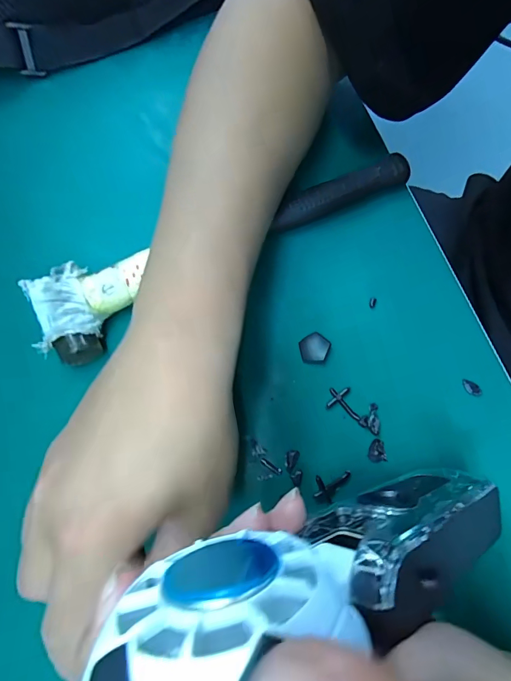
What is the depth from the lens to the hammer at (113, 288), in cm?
24.3
